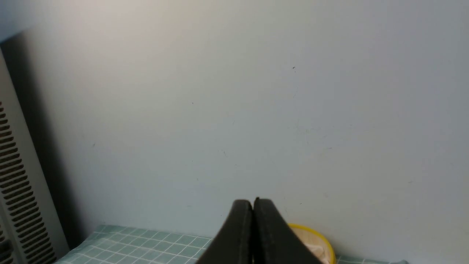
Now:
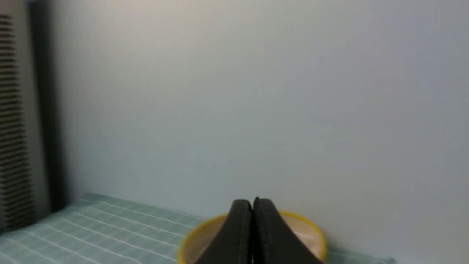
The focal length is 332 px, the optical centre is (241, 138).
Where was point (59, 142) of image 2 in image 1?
[69, 179]
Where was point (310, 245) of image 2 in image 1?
[320, 255]
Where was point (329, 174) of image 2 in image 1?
[329, 183]
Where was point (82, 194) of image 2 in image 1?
[95, 226]
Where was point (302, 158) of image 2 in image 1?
[302, 170]
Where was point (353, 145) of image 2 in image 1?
[348, 153]
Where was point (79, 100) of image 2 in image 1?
[84, 137]
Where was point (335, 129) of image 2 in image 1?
[329, 139]
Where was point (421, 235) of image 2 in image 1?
[427, 233]
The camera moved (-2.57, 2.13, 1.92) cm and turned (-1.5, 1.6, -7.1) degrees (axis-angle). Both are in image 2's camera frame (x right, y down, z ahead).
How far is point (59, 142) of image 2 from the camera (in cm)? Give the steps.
Same point in image 1: (69, 179)
Lens distortion: small
With the camera's turn undone = (69, 179) rotated by (1.5, -1.6, 7.1) degrees = (54, 148)
Shift in y = 148 - 142 = 6 px, too small to triangulate
Estimated depth: about 111.1 cm
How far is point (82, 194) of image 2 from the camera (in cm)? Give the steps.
Same point in image 1: (95, 226)
Lens distortion: small
With the camera's turn undone = (95, 226) rotated by (1.5, -1.6, 7.1) degrees = (75, 199)
Shift in x = 75 - 82 = -7 px, too small to triangulate
Estimated depth: about 111.5 cm
